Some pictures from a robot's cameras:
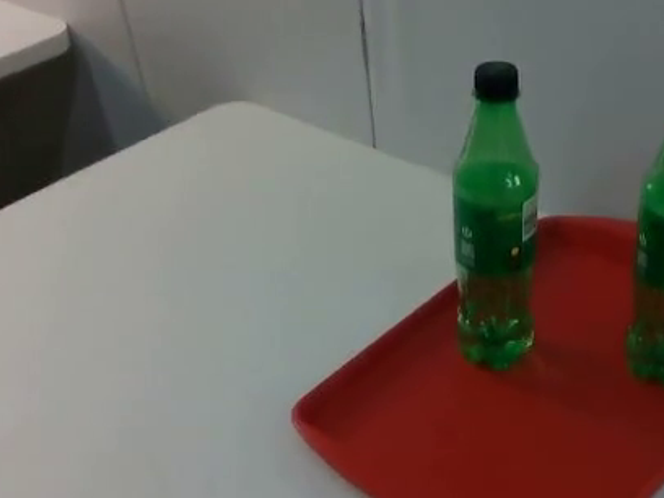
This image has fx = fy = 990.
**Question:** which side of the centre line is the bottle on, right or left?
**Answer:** Right.

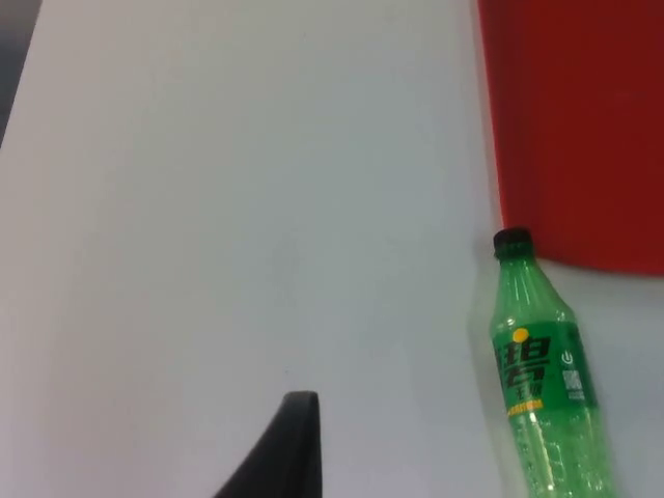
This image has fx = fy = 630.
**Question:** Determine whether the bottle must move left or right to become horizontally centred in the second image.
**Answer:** Left.

